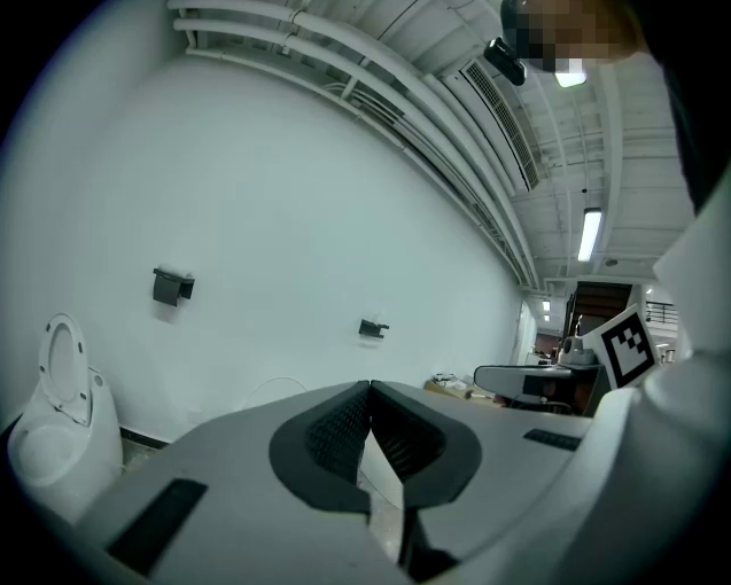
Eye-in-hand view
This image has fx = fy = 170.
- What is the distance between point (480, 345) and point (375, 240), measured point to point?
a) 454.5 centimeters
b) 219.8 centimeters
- b
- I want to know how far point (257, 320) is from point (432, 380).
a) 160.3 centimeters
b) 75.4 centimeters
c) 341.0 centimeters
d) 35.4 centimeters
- a
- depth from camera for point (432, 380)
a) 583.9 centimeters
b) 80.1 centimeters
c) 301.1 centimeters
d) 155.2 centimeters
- d
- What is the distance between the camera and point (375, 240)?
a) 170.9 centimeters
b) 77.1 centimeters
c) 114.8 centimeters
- c
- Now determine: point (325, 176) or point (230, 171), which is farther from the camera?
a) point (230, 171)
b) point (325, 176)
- b
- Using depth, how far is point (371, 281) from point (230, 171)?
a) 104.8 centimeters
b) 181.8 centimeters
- a
